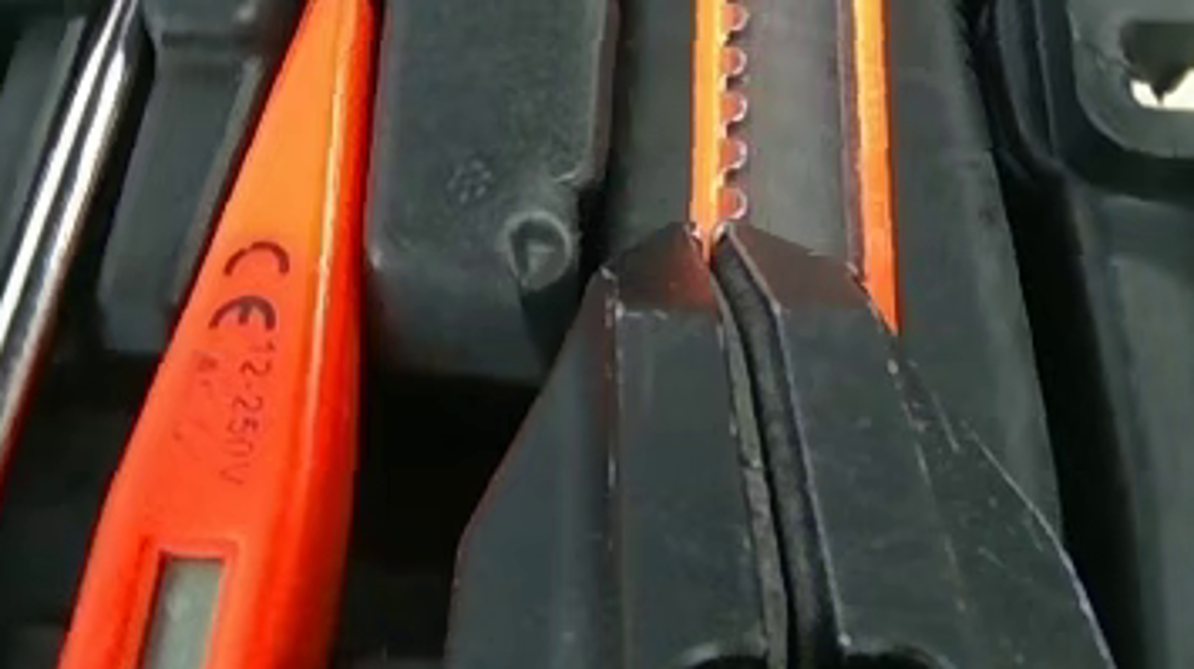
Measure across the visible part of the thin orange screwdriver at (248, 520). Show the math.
Real size ~ 1.8 cm
Opposite edges: (113, 485), (348, 546)
Size in the image = sqrt((348 - 113)**2 + (546 - 485)**2) = 243 px
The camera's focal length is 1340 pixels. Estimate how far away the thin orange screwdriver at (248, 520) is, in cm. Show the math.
Distance = focal length * real size / size in the image = 1340 * 1.8 / 243 = 9.9 cm
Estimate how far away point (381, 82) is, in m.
0.117
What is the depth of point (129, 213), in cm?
11.6
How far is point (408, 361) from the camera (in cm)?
11.1
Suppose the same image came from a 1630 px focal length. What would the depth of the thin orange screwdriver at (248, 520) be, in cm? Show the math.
Distance = focal length * real size / size in the image = 1630 * 1.8 / 243 = 12.1 cm
